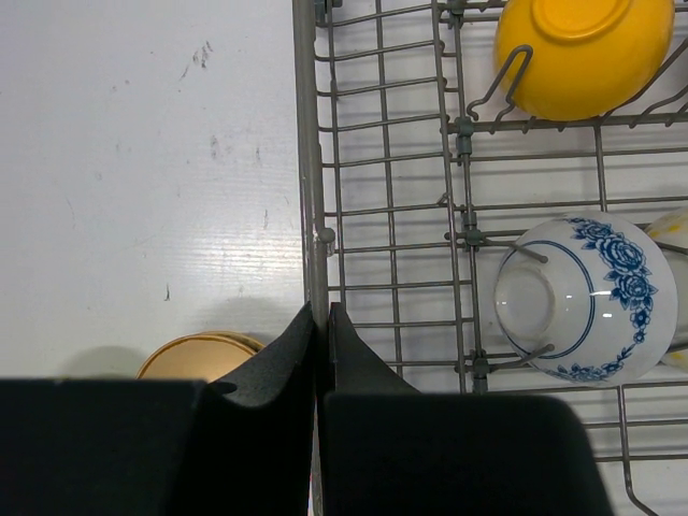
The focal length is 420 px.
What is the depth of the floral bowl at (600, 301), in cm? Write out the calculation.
Real span: about 10.4 cm
Edges: (585, 212), (585, 384)
Span in the image = 384 - 212 = 172 px
Depth = focal length * real span / span in the image = 420 * 10.4 / 172 = 25.4 cm
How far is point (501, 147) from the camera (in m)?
0.344
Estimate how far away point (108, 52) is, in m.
0.373
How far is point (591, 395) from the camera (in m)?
0.339
